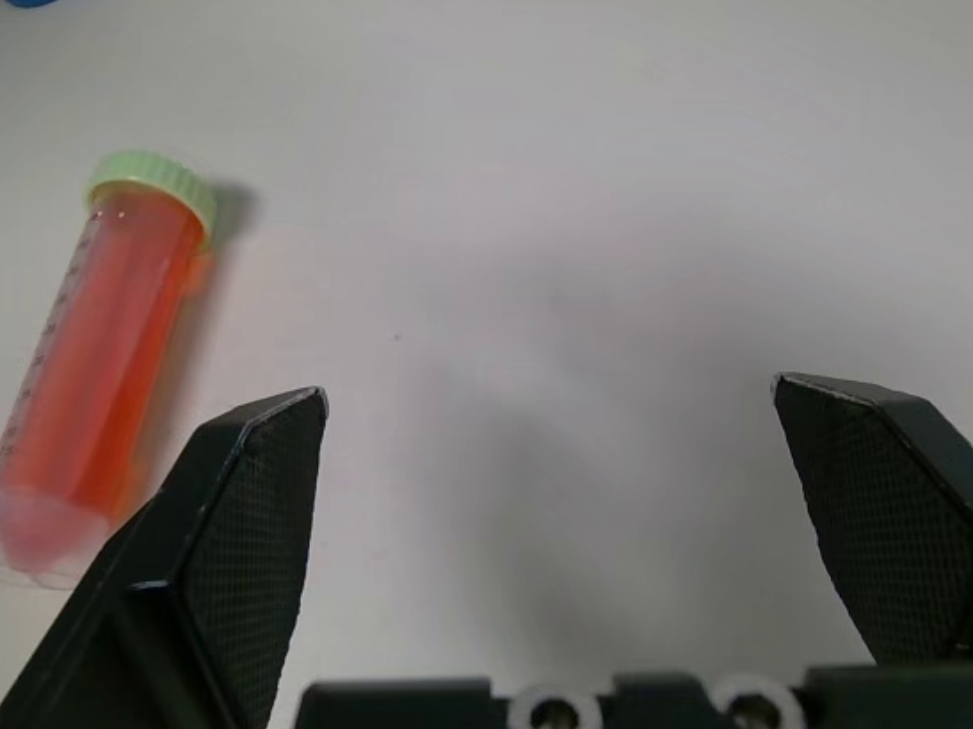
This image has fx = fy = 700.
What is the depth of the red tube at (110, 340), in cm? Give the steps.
Real size ~ 11.5 cm
Edges: (23, 582), (176, 161)
Size in pixels = sqrt((176 - 23)**2 + (582 - 161)**2) = 448 px
Depth = focal length * real size / size in pixels = 700 * 11.5 / 448 = 18.0 cm
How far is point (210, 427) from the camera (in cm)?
7.5
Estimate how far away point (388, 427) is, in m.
0.166
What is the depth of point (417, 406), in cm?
16.9
